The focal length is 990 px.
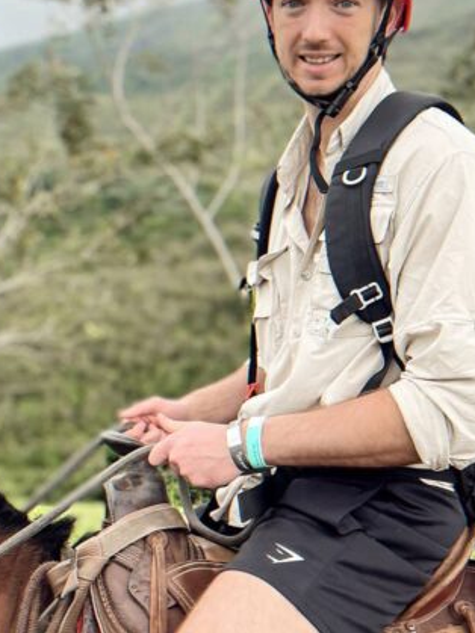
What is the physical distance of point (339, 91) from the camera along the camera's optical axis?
97.8 inches

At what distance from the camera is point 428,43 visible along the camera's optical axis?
176ft

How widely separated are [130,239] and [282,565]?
32.7 meters

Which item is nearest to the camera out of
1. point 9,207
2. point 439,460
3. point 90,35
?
point 439,460

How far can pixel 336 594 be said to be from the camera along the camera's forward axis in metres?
2.13

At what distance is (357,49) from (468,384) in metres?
0.91

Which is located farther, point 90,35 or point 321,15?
point 90,35

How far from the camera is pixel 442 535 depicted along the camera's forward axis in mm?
2254

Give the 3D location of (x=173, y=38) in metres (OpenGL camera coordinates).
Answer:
(-2.12, 8.86, -32.09)

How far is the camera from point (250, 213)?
33915mm

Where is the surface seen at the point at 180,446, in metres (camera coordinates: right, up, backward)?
(-0.13, -0.31, -2.32)

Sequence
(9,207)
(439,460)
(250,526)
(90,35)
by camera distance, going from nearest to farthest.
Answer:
(439,460)
(250,526)
(90,35)
(9,207)

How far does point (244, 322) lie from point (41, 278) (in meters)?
5.76

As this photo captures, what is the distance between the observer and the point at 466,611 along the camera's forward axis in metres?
2.33

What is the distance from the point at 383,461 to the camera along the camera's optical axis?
2.13 metres

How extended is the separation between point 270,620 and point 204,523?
0.58 m

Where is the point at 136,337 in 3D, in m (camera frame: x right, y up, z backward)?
(-3.08, -0.65, -29.95)

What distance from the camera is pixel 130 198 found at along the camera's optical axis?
106 ft

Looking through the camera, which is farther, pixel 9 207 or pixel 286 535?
pixel 9 207

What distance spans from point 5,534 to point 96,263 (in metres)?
27.8

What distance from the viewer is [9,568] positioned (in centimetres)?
251

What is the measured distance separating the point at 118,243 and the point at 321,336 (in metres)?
28.3

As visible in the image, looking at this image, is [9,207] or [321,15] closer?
[321,15]
